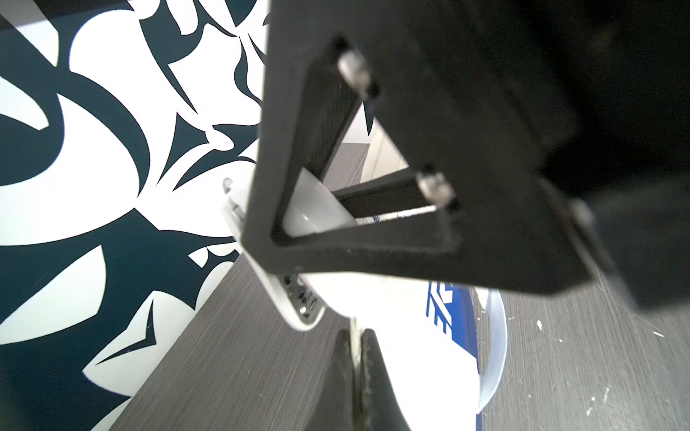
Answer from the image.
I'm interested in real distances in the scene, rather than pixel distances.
distance from the spot at pixel (510, 337) to the spot at pixel (233, 75) = 600mm
distance from camera to the spot at pixel (141, 190) = 342mm
far object the spot at pixel (621, 306) vs the spot at pixel (136, 336) = the spot at pixel (136, 336)
farther from viewpoint the spot at pixel (510, 337) vs the spot at pixel (233, 75) = the spot at pixel (233, 75)
proximity winner the spot at pixel (154, 51) vs the spot at pixel (194, 265) = the spot at pixel (154, 51)
line length the spot at pixel (621, 306) to the spot at pixel (154, 51) = 700mm
distance between the spot at pixel (194, 265) and the spot at pixel (136, 336) = 113mm
